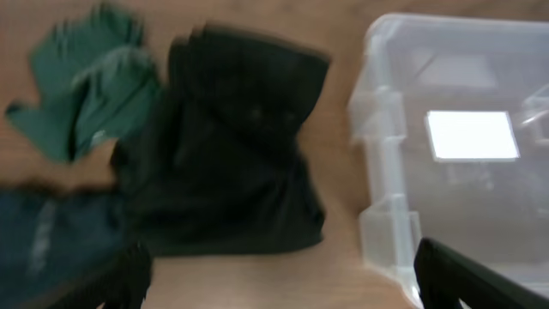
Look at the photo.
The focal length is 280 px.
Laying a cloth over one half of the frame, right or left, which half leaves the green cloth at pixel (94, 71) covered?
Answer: left
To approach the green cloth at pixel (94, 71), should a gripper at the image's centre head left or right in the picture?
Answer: left
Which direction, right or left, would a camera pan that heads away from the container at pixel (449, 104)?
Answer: left
